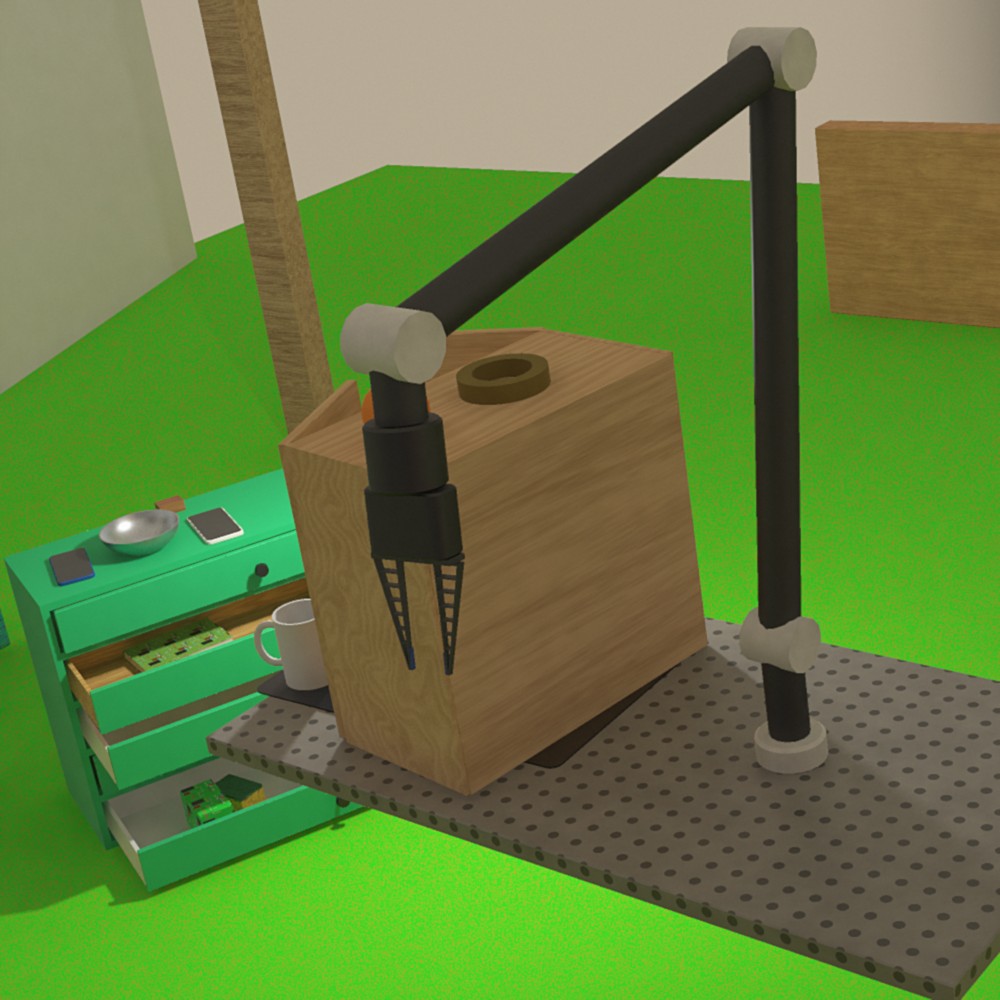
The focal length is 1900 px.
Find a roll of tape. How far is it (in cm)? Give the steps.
Location: (504, 390)
Edge pixels: (457, 386), (548, 371)
Size in the image = √((548 - 457)² + (386 - 371)²) = 92 px
Physical size ≈ 11.1 cm
Distance from the camera = focal length · physical size / size in the image = 1900 · 11.1 / 92 = 229.2 cm
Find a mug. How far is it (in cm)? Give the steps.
Location: (295, 645)
Edge pixels: (279, 607), (296, 689)
Size in the image = √((296 - 279)² + (689 - 607)²) = 84 px
Physical size ≈ 11.4 cm
Distance from the camera = focal length · physical size / size in the image = 1900 · 11.4 / 84 = 257.9 cm
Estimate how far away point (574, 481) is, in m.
2.276
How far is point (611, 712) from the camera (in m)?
2.386
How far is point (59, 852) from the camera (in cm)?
364.3
